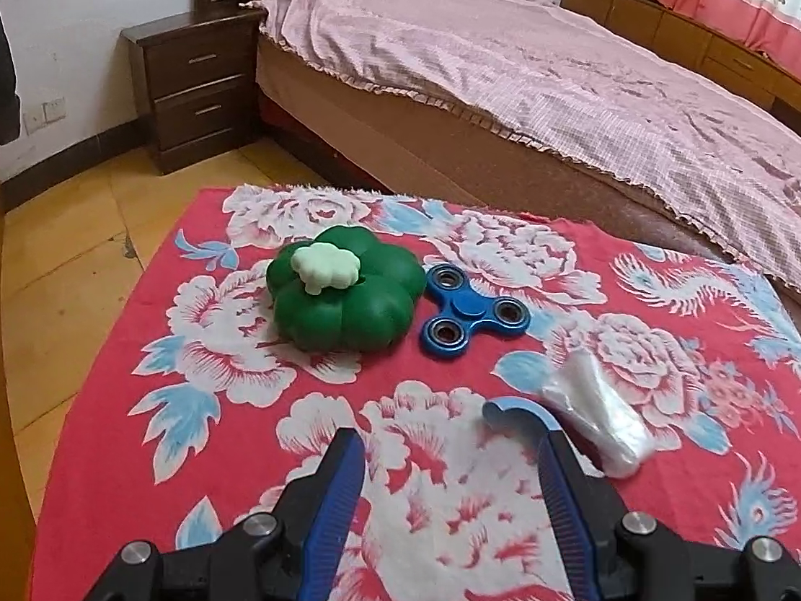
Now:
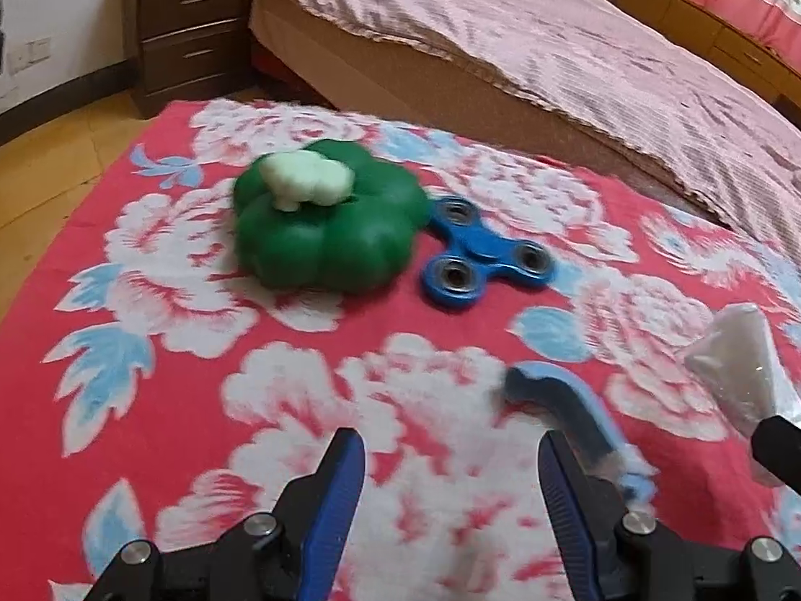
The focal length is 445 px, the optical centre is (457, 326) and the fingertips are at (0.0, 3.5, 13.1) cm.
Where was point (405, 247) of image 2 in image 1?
[406, 313]
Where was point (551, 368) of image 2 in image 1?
[520, 400]
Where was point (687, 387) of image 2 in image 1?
[646, 407]
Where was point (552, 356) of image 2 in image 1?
[525, 390]
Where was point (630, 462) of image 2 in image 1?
[590, 471]
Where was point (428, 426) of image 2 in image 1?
[427, 447]
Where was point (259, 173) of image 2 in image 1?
[289, 264]
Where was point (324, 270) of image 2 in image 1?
[344, 335]
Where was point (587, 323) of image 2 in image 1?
[556, 361]
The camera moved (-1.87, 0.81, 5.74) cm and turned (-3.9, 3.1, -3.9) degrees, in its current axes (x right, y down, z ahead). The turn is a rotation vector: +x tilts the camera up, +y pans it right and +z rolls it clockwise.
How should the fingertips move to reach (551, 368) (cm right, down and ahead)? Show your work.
Same point in image 1: (520, 400)
Lens distortion: small
Without the rotation = (520, 400) rotated by (3.9, -3.1, 3.9) degrees = (491, 372)
Parallax in x = 491 - 551 = -60 px
Pixels from centre = 491 - 457 = 34 px
Depth = (focal length * move right - pixels from centre * move ahead) / parallax = (445 * (-1.87) - 34 * 5.74) / (-60) = (-832.15 - 195.16) / (-60) = -1027.31 / (-60) = 17.1 cm
Right of the camera = (x - centre x) * depth / focal length = (551 - 457) * 17.1 / 445 = 3.6 cm
Down from the camera = (y - centre y) * depth / focal length = (368 - 326) * 17.1 / 445 = 1.6 cm
Offset = (right, down, depth) - fingertips = (3.6, 1.6, 17.1) - (0.0, 3.5, 13.1) = (3.6, -1.9, 4.0) cm
Would closing now pinch that exact spot? no
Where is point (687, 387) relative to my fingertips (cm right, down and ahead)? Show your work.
Same point in image 1: (646, 407)
Lens distortion: too large to triangulate
Depth by eye ~ 20.6 cm
Right of the camera ~ 11.9 cm
Down from the camera ~ 3.2 cm
Offset = (right, down, depth) - fingertips = (11.9, 3.2, 20.6) - (0.0, 3.5, 13.1) = (11.9, -0.3, 7.5) cm
Would closing now pinch that exact spot? no
